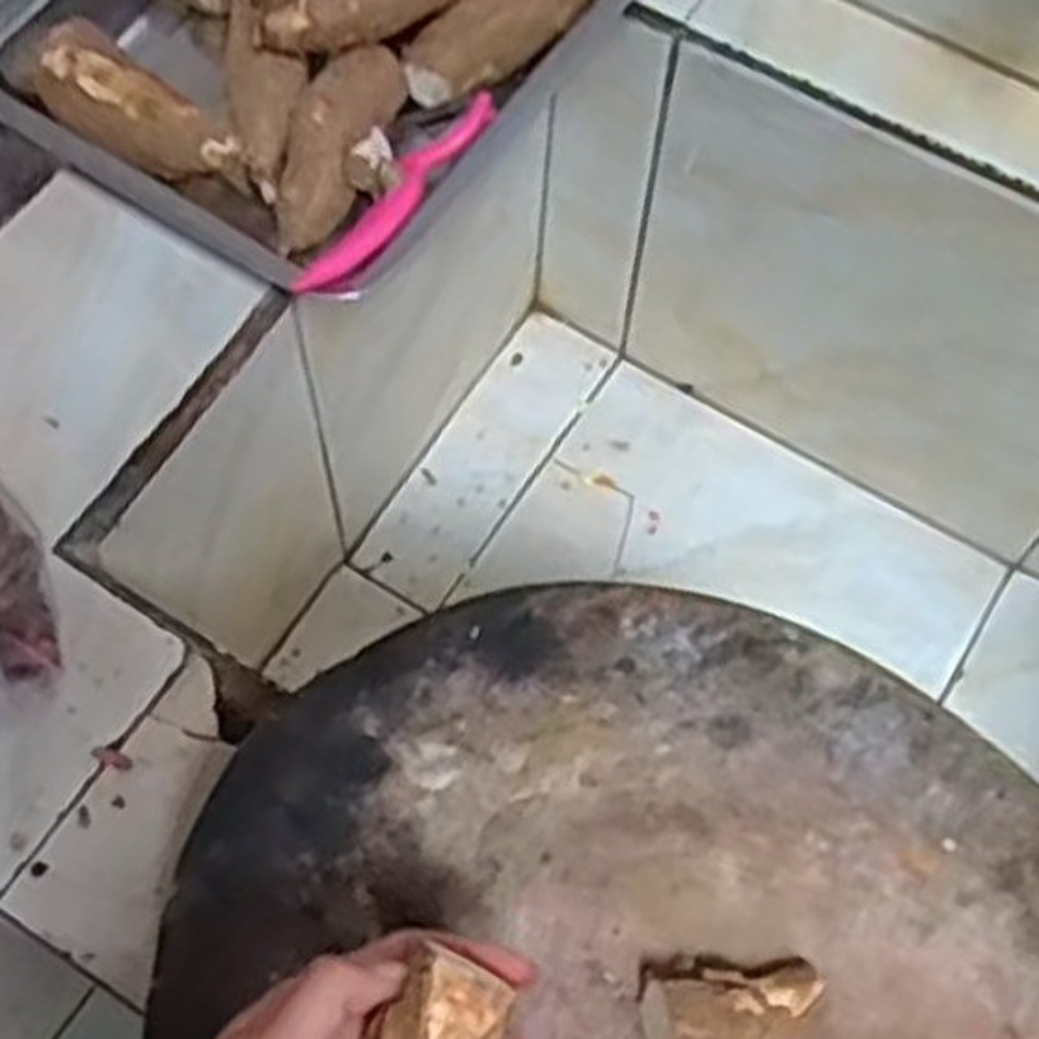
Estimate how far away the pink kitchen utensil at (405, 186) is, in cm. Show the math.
Endpoints: (491, 94), (311, 292)
True size ≈ 11.9 cm
Size in pixels = √((491 - 311)² + (292 - 94)²) = 268 px
Focal length ≈ 1350 px
Distance = focal length × true size / size in pixels = 1350 × 11.9 / 268 = 59.9 cm
